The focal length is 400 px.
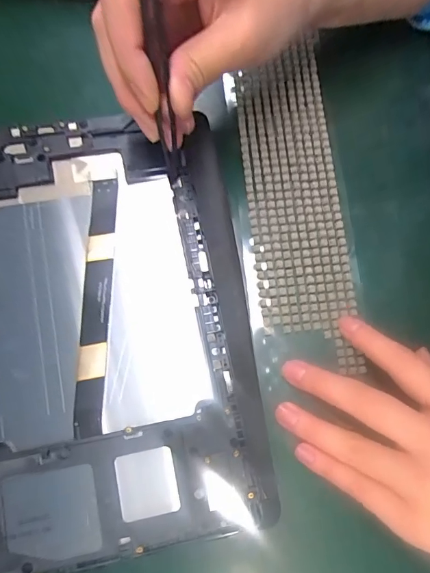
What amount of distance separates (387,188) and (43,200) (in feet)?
0.685

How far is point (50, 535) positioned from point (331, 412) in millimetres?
148

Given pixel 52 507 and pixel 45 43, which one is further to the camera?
pixel 45 43

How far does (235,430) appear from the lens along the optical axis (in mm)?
187

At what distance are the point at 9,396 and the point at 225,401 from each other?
105 mm

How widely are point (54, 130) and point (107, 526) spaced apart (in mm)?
218

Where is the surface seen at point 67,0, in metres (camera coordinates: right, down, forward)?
(-0.096, -0.188, 0.336)

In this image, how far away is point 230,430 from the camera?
0.187 metres

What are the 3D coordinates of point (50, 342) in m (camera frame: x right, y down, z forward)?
(-0.082, 0.032, 0.212)

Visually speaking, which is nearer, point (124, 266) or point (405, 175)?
point (124, 266)

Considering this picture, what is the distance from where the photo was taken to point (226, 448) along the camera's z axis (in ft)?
0.600

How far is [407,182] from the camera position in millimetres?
271

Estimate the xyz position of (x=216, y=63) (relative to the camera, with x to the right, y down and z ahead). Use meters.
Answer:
(0.004, -0.102, 0.217)

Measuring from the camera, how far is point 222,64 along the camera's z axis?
219mm

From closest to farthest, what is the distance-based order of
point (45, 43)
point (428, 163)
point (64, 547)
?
point (64, 547)
point (428, 163)
point (45, 43)

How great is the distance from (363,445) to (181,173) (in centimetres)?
18.1

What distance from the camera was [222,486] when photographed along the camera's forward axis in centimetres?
17.6

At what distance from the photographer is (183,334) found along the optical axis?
209 mm

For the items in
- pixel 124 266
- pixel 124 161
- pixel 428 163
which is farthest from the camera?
pixel 428 163

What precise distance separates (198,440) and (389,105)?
0.859 ft

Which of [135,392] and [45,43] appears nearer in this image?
[135,392]

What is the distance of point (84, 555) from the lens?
16.9 centimetres

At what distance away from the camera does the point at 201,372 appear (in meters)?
0.200
